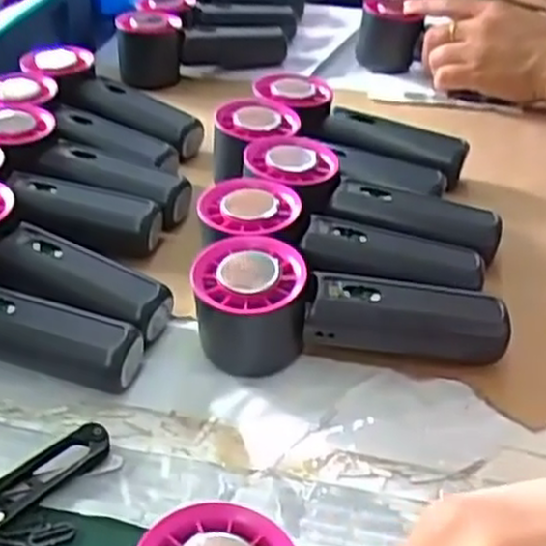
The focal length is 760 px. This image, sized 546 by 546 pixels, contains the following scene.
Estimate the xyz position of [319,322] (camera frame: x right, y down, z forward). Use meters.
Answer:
(0.023, 0.025, 0.386)

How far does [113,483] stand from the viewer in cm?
34.0

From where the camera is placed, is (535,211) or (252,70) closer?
(535,211)

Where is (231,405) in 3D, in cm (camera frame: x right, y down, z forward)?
(-2.1, 6.7, 37.9)

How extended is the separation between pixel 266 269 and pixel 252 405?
69 millimetres

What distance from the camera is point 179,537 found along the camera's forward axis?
0.849 feet

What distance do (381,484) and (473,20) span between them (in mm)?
457

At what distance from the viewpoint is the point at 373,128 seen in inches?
21.47

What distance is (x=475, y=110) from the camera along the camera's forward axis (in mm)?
656

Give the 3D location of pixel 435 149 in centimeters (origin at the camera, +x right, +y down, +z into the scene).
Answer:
(11.2, -8.5, 54.1)

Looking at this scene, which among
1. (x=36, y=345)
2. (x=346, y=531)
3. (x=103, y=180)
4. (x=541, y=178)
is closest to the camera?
(x=346, y=531)

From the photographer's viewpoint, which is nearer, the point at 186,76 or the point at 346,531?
the point at 346,531

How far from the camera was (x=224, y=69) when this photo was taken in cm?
71.4

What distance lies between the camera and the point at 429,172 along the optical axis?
503mm

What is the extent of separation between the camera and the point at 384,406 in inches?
15.07

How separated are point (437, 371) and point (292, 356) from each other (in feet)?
0.248

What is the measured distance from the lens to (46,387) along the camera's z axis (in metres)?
0.382

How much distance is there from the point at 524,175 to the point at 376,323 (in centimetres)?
25.2

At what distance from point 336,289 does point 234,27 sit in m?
0.420

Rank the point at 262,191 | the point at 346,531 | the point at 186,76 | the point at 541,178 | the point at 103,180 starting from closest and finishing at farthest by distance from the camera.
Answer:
the point at 346,531 → the point at 262,191 → the point at 103,180 → the point at 541,178 → the point at 186,76

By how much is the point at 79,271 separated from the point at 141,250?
0.210 ft

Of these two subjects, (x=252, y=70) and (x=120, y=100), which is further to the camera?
(x=252, y=70)

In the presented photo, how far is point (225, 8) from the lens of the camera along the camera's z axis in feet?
2.482
